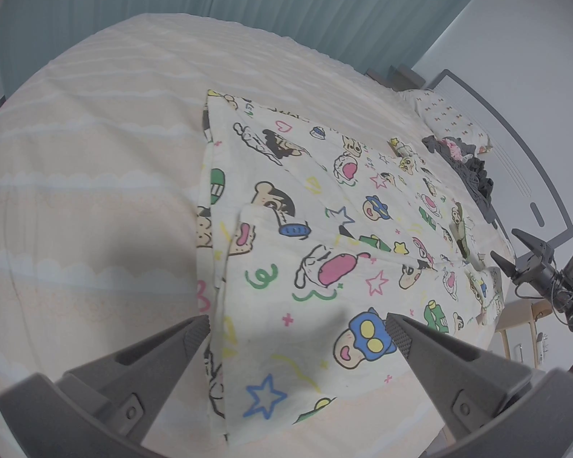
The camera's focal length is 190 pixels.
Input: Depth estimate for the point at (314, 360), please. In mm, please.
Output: 97
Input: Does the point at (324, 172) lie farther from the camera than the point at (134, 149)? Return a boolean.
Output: true
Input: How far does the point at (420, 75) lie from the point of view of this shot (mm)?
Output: 1088
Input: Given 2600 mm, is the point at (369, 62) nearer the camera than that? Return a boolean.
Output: true
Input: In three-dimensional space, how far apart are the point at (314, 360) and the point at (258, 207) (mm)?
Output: 109
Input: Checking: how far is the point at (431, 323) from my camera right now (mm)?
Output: 157
